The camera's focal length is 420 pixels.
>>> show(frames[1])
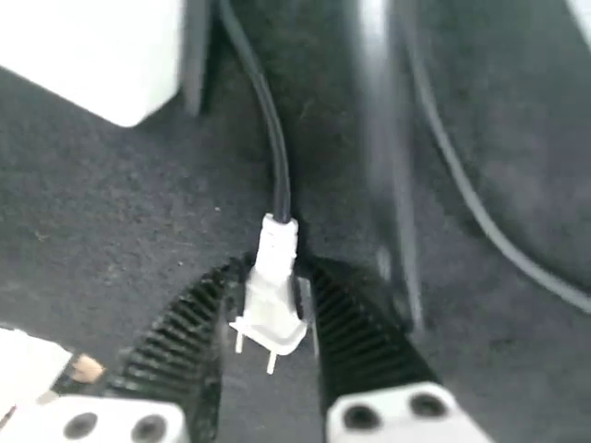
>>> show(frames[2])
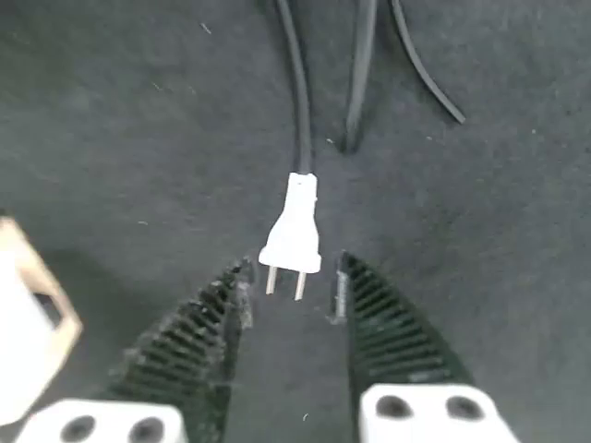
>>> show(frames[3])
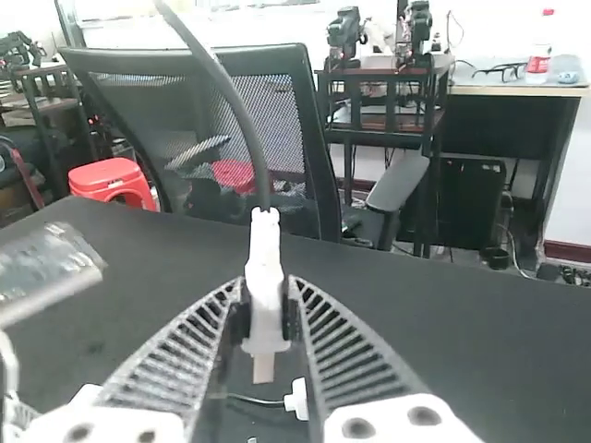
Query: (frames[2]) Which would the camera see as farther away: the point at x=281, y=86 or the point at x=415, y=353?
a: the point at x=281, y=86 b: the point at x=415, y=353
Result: a
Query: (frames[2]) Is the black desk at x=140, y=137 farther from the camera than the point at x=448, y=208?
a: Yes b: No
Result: b
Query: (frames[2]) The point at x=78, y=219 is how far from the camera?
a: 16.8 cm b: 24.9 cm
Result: a
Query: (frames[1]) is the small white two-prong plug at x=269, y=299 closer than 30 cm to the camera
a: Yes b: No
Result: a
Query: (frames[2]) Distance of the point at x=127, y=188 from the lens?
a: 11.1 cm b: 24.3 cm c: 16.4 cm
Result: c
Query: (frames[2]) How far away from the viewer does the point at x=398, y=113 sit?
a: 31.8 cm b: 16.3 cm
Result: b
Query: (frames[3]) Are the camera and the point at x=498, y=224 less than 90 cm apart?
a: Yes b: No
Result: b
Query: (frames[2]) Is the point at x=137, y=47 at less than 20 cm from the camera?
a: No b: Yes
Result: b
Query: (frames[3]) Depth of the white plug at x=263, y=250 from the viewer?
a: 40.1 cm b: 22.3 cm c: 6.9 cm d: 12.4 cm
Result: d
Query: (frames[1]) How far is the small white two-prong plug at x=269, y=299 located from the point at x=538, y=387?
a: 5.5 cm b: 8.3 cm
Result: b
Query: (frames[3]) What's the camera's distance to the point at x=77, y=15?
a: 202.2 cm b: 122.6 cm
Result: a
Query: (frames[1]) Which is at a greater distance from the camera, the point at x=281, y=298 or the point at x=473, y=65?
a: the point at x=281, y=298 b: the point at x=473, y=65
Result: a
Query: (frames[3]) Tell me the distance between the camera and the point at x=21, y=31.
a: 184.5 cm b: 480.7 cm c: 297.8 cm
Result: a
